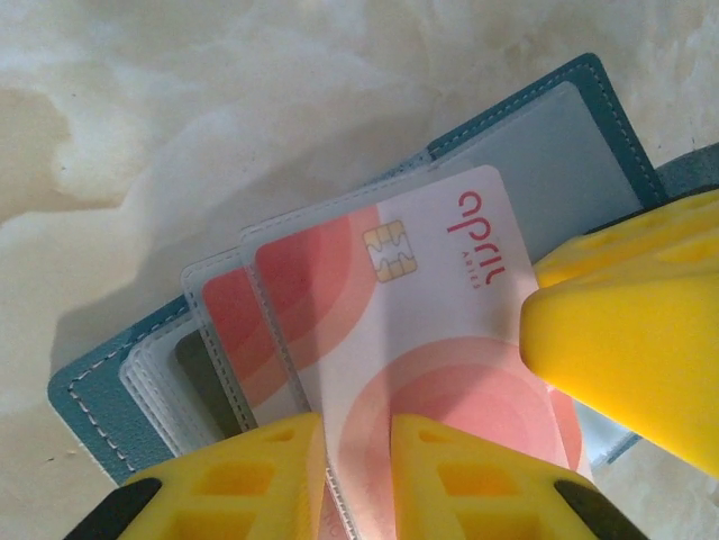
fingertips to the white-and-salmon card at (449, 291), full move in tool frame pls
Options: 19 millimetres to the right, then 28 millimetres down, then 12 millimetres forward | 19 millimetres to the right, then 28 millimetres up, then 12 millimetres forward
Answer: 19 millimetres to the right, then 28 millimetres up, then 12 millimetres forward
How far must I translate sideways so my jaws align with the gold chip at (389, 251)?
Answer: 7 millimetres to the right
Say how far the tool tip is from the card holder at (551, 140).
Options: 103 millimetres | 56 millimetres
Answer: 103 millimetres
Compute the distance along the gripper's forward axis from the finger tips to the gold chip at (389, 251).
Answer: 14 millimetres
